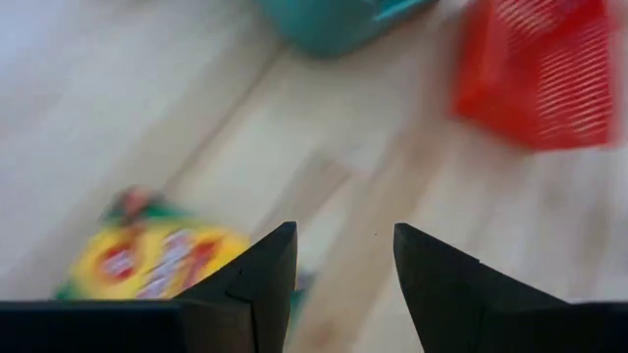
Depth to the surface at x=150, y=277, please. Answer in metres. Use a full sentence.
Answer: Measured from the camera, the surface at x=150, y=277 is 0.162 metres away.
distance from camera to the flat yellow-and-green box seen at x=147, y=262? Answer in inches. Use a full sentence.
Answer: The flat yellow-and-green box seen at x=147, y=262 has a depth from the camera of 6.4 inches.
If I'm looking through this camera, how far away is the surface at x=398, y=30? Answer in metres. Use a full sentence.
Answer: The surface at x=398, y=30 sits 0.285 metres from the camera.
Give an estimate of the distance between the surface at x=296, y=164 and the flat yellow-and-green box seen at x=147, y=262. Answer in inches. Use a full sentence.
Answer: Going straight from the surface at x=296, y=164 to the flat yellow-and-green box seen at x=147, y=262 covers 4.0 inches.
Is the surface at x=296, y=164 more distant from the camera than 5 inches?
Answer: Yes.
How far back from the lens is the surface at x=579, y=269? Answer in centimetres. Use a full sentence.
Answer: From the lens, the surface at x=579, y=269 is about 28.6 centimetres away.
